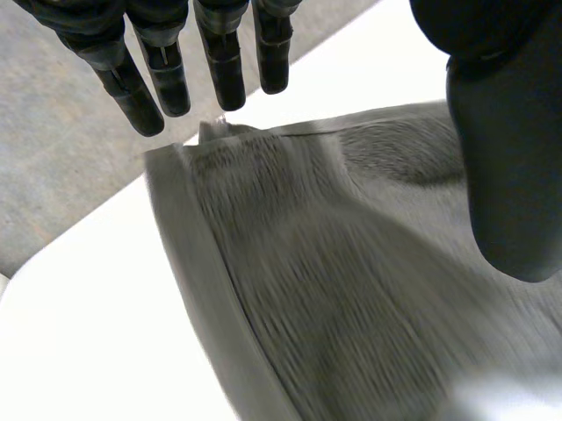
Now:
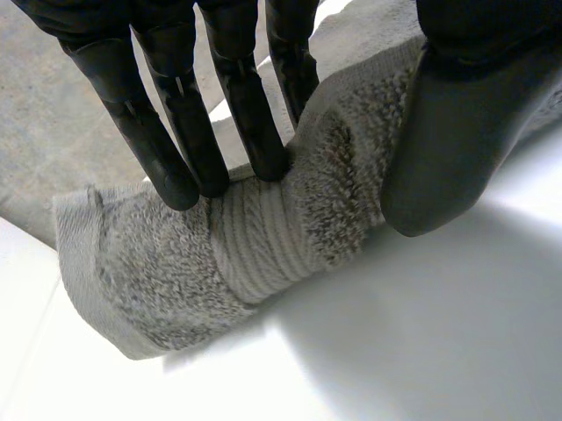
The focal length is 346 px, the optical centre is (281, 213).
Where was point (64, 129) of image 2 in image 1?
[23, 140]
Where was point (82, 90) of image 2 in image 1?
[50, 103]
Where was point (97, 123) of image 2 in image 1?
[62, 138]
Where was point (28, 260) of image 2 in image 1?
out of view
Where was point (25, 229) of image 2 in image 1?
out of view
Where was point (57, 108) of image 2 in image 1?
[18, 118]
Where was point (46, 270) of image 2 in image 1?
out of view
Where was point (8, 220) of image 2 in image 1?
out of view
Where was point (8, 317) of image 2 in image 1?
out of view
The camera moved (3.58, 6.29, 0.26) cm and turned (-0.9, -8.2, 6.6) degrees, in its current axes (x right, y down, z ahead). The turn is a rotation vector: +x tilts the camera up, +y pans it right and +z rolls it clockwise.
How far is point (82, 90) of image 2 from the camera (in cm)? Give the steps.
Same point in image 1: (50, 103)
Lens distortion: small
Corrected for the turn = (50, 103) rotated by (0.9, 8.2, -6.6) degrees = (105, 129)
Parallax in y = 129 - 90 = 39 px
Pixels from centre = 129 - 213 = -84 px
Depth = (focal length * move down - pixels from centre * move ahead) / parallax = (346 * 6.29 - (-84) * 0.26) / 39 = (2176.34 - (-21.84)) / 39 = 2198.18 / 39 = 56.4 cm
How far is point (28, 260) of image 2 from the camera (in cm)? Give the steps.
Same point in image 1: out of view, so can't triangulate
Depth: about 54.0 cm
